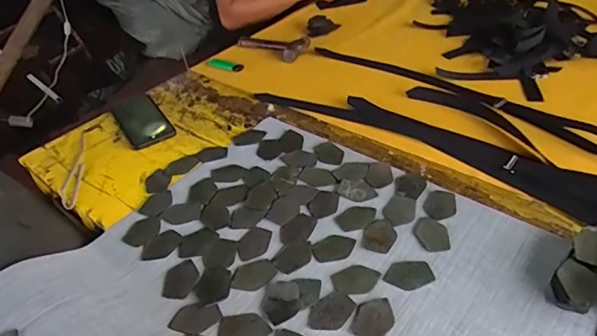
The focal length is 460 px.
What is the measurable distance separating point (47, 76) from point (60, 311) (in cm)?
241.3

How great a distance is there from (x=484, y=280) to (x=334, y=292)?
174 millimetres

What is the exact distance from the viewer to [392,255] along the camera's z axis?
1.844 ft

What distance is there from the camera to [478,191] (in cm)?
63.8

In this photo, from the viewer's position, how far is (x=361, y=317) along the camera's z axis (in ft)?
1.639

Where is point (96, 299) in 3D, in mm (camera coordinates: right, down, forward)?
(-227, 148, 514)

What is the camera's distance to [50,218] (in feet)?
2.175

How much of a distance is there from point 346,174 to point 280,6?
0.758 m

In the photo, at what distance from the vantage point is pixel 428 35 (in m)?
1.018

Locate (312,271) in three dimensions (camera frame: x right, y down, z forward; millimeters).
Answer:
(16, 124, 548)

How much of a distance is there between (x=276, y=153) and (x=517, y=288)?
0.389 m

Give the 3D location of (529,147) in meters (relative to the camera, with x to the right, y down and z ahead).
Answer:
(0.340, -0.030, 0.675)

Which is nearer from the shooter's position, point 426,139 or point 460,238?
point 460,238

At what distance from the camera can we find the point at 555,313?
0.490 m

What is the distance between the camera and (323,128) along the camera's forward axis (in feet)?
2.575

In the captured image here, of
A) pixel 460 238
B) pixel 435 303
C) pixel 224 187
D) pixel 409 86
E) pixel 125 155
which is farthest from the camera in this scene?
pixel 409 86

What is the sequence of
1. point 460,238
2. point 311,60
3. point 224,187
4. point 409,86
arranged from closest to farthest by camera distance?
point 460,238
point 224,187
point 409,86
point 311,60

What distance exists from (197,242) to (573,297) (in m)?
0.440

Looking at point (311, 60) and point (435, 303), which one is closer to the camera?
point (435, 303)

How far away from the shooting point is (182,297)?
53.2 cm

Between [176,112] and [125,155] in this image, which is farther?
[176,112]

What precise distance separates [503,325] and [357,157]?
0.314 m

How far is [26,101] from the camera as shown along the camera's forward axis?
7.869 feet
